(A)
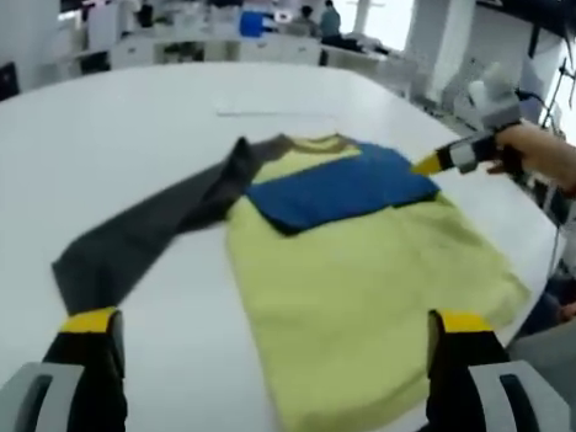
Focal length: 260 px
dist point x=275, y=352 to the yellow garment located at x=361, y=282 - 108 millimeters
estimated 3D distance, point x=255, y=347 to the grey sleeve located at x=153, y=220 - 167 millimeters
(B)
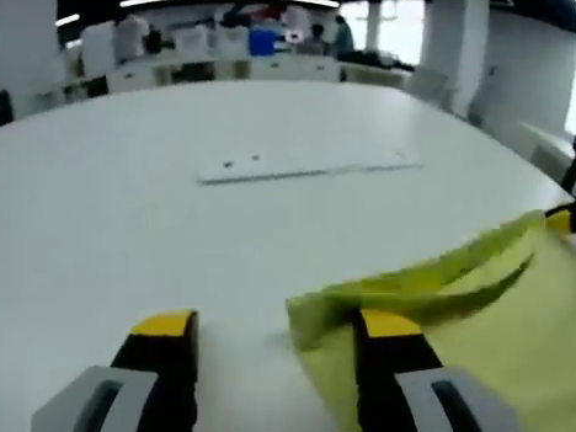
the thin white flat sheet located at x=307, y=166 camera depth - 280 millimeters
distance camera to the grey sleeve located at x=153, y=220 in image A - 251 millimeters
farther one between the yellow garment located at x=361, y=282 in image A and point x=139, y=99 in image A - Point x=139, y=99 in image A
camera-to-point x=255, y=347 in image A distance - 184 millimeters
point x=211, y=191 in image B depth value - 228 millimeters
